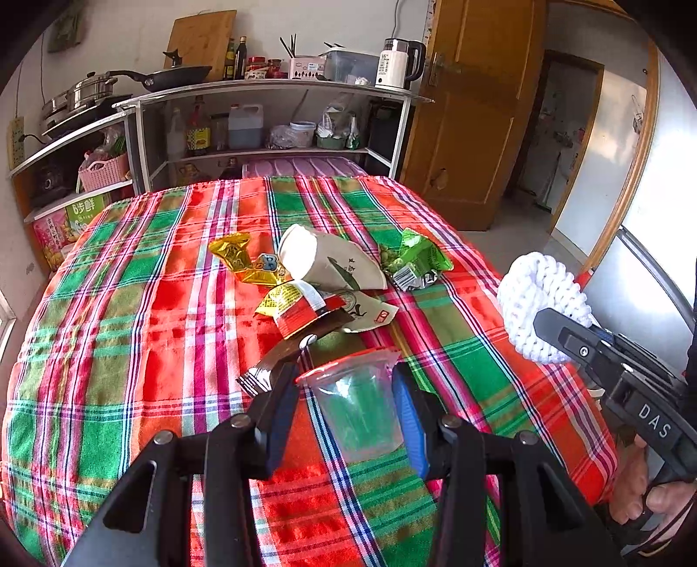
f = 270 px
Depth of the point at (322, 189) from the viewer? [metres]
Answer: Roughly 0.408 m.
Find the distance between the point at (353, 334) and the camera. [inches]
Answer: Roughly 8.1 in.
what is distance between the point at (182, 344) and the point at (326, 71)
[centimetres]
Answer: Roughly 116.1 cm.
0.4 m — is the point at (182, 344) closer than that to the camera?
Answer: Yes.
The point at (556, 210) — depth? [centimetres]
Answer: Roughly 187.2 cm.
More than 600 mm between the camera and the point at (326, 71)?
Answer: Yes.
